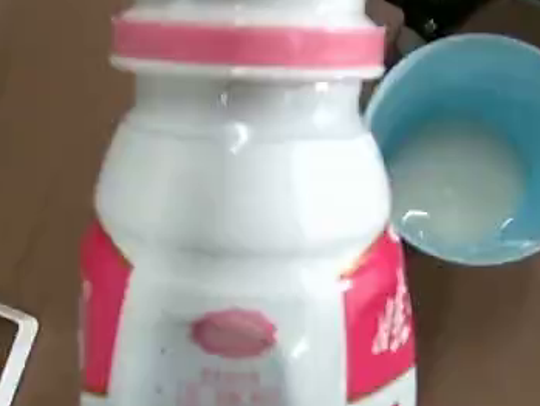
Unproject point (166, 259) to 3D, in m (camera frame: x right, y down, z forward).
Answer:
(-0.013, 0.007, 0.077)

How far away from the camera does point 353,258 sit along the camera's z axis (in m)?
0.081

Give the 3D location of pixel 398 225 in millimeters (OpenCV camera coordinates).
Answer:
(56, 10, 262)

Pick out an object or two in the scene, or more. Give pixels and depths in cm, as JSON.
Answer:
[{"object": "cup", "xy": [486, 147], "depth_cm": 25.9}, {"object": "bottle", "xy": [248, 242], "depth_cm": 7.5}]

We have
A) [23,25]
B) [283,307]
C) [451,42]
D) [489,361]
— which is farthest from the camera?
[23,25]

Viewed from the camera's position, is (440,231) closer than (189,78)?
No

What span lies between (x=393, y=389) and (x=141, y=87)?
0.190ft

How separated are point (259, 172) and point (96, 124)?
0.247 meters

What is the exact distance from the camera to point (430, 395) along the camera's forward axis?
10.31 inches

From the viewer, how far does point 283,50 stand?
7.3 centimetres

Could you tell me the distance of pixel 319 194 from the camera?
7.7 cm

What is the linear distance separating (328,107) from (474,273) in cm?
20.9

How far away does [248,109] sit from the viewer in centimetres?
7.6

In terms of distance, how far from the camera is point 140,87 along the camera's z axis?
0.272ft

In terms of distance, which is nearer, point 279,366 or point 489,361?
point 279,366

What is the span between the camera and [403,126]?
249mm

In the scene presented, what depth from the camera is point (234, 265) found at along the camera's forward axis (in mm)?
76
